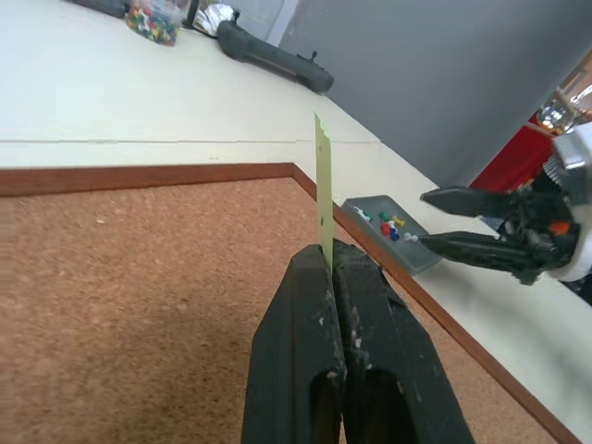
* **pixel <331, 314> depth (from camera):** 6.5 cm
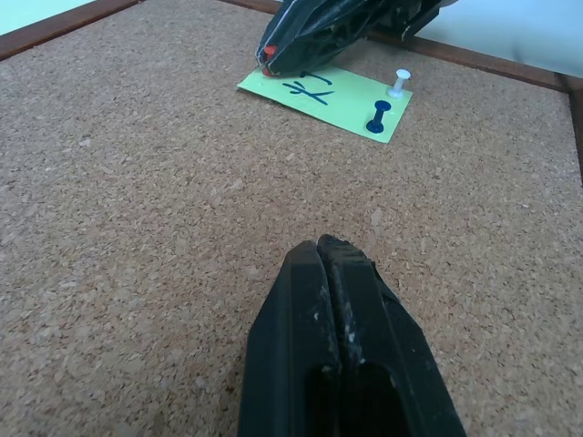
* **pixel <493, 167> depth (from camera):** 14.3 cm
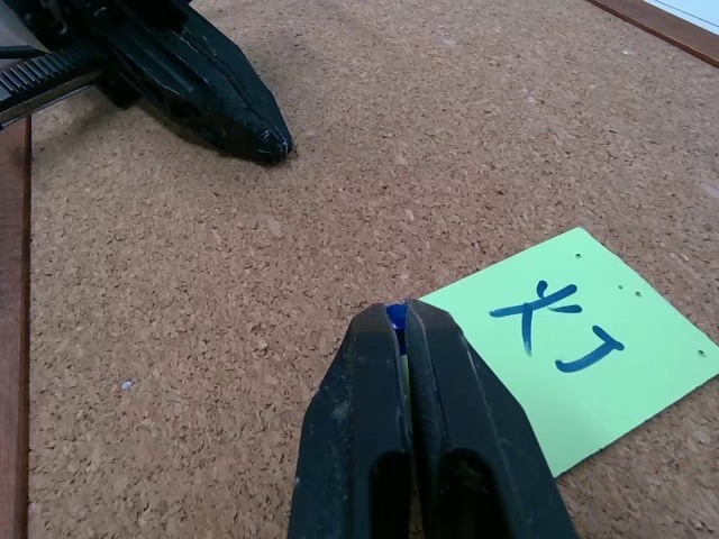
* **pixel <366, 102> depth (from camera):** 17.0 cm
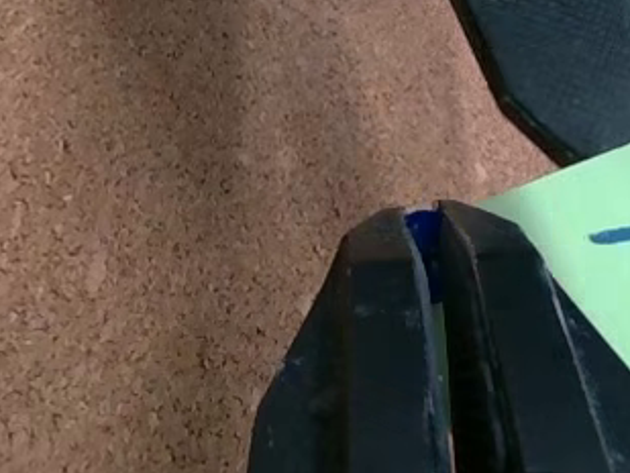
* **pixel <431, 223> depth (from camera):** 9.9 cm
